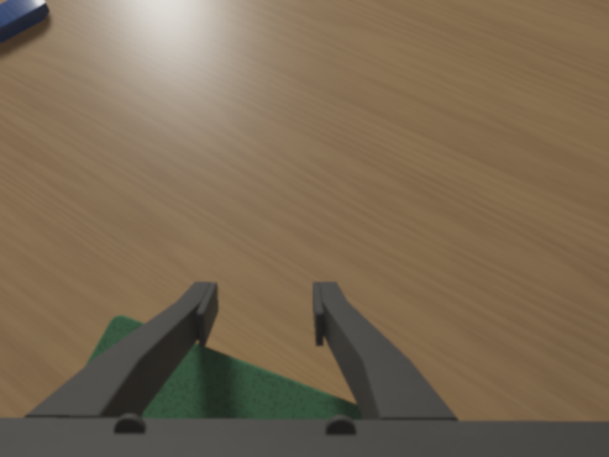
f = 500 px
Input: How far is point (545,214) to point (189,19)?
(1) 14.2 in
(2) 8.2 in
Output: 2
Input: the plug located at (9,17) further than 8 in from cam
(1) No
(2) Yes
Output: 2
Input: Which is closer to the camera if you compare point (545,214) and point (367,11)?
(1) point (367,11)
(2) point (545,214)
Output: 2
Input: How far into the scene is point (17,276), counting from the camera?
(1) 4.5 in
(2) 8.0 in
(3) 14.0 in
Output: 2
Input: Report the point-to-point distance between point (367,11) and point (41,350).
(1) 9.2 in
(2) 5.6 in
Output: 1
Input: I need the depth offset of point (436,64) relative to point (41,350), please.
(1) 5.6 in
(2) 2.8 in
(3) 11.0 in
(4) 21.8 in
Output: 2
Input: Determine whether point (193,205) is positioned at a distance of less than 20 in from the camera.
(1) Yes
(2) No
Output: 1
